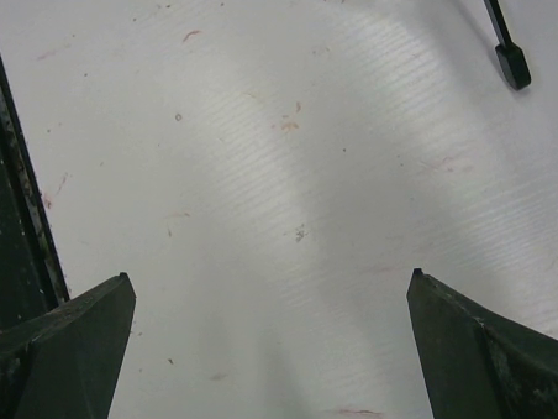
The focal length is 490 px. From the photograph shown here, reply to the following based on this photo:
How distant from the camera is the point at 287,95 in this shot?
27.5cm

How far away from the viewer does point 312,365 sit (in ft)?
0.835

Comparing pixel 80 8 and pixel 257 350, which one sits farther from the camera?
pixel 80 8

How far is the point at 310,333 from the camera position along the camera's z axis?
0.257 meters

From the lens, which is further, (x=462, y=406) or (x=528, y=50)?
(x=528, y=50)

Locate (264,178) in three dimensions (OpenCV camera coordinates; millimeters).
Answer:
(-8, -17, 275)

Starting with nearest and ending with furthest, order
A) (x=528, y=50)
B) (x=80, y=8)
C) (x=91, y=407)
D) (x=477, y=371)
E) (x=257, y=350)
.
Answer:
(x=477, y=371) → (x=91, y=407) → (x=528, y=50) → (x=257, y=350) → (x=80, y=8)

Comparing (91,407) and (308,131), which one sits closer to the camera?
(91,407)

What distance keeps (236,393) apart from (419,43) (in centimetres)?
21.3

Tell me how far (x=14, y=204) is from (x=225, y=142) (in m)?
0.169

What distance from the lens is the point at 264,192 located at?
0.899ft

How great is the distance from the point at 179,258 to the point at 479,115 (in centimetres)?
18.3

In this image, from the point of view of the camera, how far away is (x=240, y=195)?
0.916 feet

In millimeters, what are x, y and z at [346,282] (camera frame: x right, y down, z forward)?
(35, 38, 253)

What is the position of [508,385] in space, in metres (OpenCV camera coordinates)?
(0.039, 0.030, 0.081)

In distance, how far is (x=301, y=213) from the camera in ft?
0.870

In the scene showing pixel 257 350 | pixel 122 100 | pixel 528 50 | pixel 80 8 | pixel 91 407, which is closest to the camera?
pixel 91 407

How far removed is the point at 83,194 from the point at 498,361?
11.46 inches

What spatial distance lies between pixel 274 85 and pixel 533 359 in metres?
0.225

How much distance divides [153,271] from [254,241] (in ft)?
0.227

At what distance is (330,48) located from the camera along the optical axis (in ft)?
0.880

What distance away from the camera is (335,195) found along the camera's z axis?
0.259 metres

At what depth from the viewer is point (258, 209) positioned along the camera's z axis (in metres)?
0.274
